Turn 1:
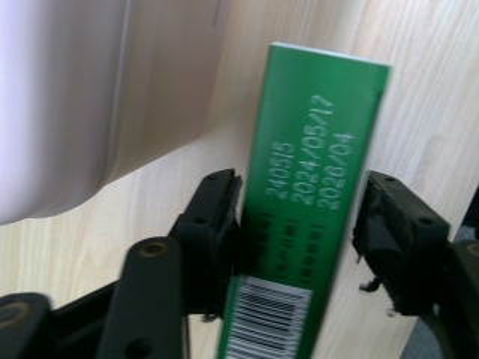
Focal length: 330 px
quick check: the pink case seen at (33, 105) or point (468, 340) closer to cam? Point (468, 340) is closer.
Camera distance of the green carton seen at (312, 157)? Roughly 7.9 centimetres from the viewpoint.
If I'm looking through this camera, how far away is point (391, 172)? Estimated at 21.1 centimetres.
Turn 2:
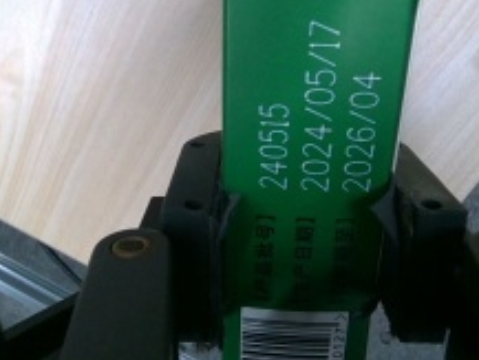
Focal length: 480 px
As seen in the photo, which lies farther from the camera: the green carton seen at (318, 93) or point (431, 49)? Point (431, 49) is more distant.
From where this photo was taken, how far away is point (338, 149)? That's 8.0 centimetres.
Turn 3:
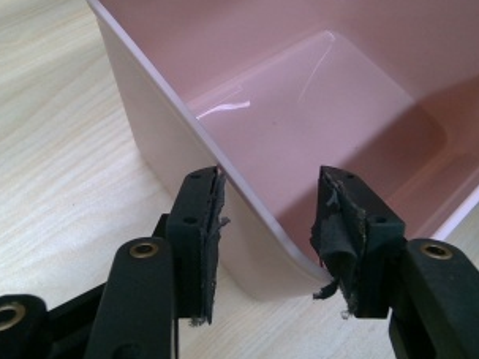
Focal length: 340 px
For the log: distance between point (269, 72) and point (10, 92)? About 19.2 centimetres, straight-line.
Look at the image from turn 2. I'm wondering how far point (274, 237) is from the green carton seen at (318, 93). They're about 2.7 centimetres apart.
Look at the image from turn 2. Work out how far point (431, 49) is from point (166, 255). It's about 19.3 centimetres.
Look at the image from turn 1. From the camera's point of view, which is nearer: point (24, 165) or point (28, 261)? It looks like point (24, 165) is nearer.
